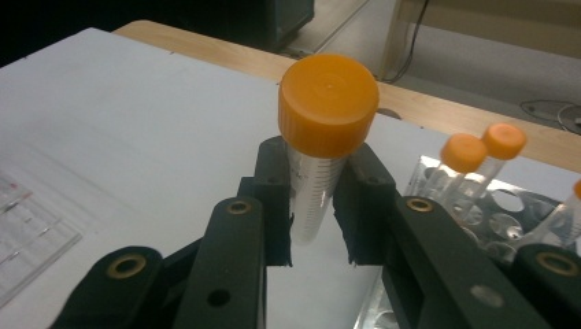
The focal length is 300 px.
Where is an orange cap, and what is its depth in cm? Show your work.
Position in the image: (328, 91)
Edge pixels: (328, 55), (328, 156)
Size in pixels = 156 − 55 = 101 px
Real size ≈ 2.3 cm
Distance = focal length × real size / size in pixels = 300 × 2.3 / 101 = 6.8 cm
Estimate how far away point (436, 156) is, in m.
0.330
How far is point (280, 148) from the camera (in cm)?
9.5
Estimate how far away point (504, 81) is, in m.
1.653
